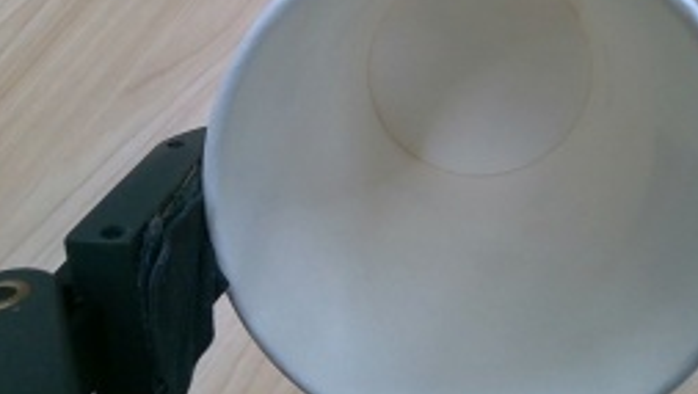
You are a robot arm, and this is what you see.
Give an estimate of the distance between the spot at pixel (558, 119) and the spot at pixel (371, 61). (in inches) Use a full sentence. From the spot at pixel (558, 119) to the spot at pixel (371, 61) it is 1.8 inches.
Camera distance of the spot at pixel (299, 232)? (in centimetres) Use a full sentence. The camera is separated from the spot at pixel (299, 232) by 10.0 centimetres.
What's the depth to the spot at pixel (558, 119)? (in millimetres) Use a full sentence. The spot at pixel (558, 119) lies at roughly 133 millimetres from the camera.
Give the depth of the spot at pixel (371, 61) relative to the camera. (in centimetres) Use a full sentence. The depth of the spot at pixel (371, 61) is 13.3 centimetres.
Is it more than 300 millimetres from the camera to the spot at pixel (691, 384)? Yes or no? no
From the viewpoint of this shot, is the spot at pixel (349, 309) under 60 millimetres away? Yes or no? no
